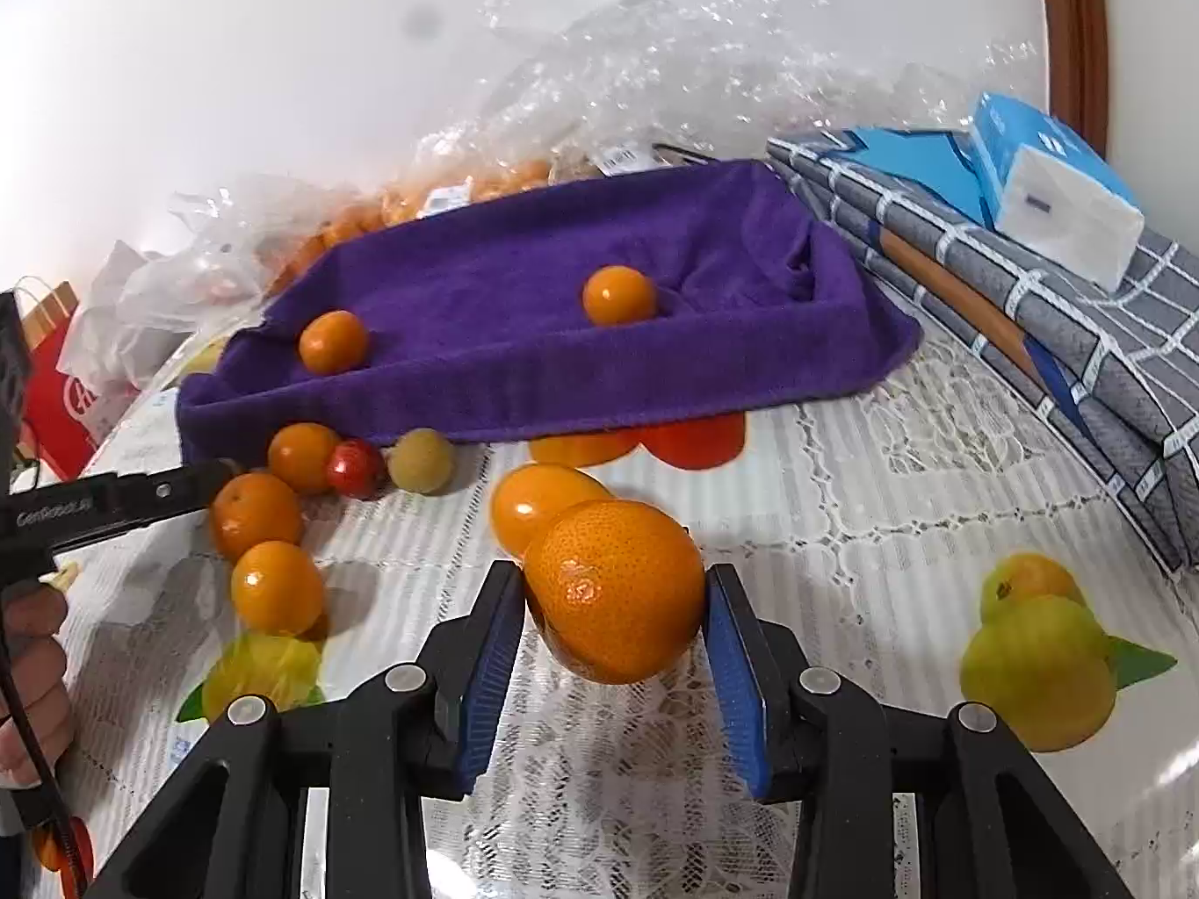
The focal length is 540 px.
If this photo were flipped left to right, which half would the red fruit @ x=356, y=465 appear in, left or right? Right
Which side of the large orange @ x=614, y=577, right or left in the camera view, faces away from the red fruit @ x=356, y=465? Right
